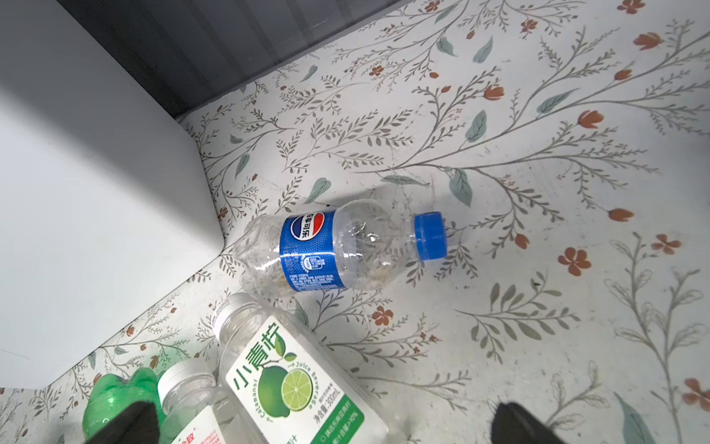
camera-to-lime-label bottle near x=277, y=382 distance ... 220 mm
point-to-point distance the lime-label bottle near x=277, y=382–the point at x=458, y=441 ... 114 mm
closest between the point at x=601, y=219 and the point at x=174, y=67 ... The point at x=601, y=219
real distance the point at x=443, y=187 to the point at x=657, y=167 ... 130 mm
